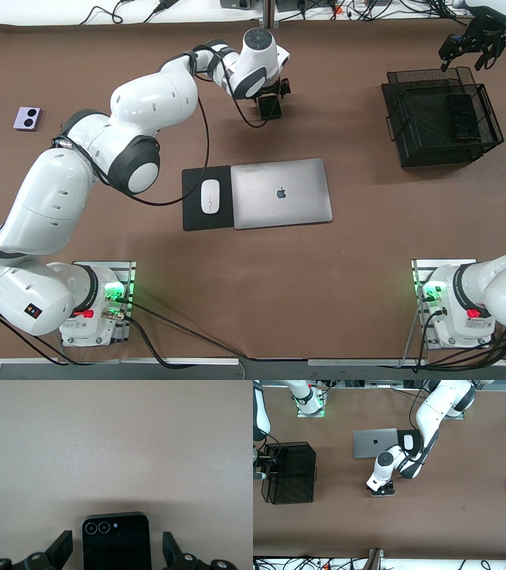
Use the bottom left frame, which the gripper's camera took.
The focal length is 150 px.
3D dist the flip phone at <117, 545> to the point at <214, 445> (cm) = 16.7
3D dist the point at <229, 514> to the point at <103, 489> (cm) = 16.0
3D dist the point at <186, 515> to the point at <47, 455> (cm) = 17.9
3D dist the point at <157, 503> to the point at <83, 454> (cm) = 10.6
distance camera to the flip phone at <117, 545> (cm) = 15.3
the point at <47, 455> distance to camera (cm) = 17.4
